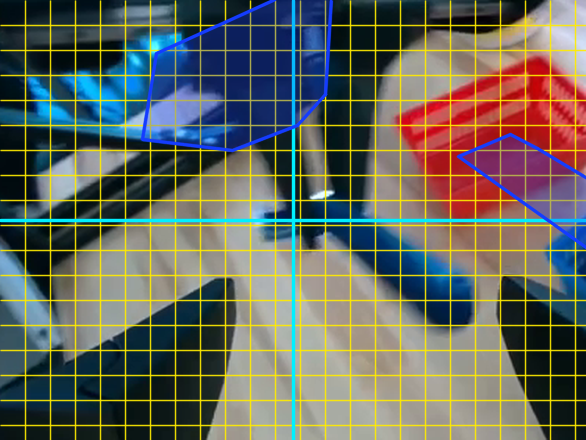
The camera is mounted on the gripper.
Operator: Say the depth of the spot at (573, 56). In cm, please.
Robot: Roughly 48.5 centimeters.
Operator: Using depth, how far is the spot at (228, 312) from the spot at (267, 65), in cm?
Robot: I'd say 8.3 centimeters.
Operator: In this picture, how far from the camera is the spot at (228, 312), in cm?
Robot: Its depth is about 9.9 centimeters.
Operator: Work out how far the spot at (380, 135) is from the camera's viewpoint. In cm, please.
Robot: Approximately 51.6 centimeters.
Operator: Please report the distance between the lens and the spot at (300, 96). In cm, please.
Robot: Close to 15.4 centimeters.
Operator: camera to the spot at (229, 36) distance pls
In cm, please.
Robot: Maybe 14.3 centimeters.
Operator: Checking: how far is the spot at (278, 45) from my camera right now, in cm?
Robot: 14.6 centimeters or so.
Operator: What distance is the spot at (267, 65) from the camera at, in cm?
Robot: I'd estimate 14.9 centimeters.
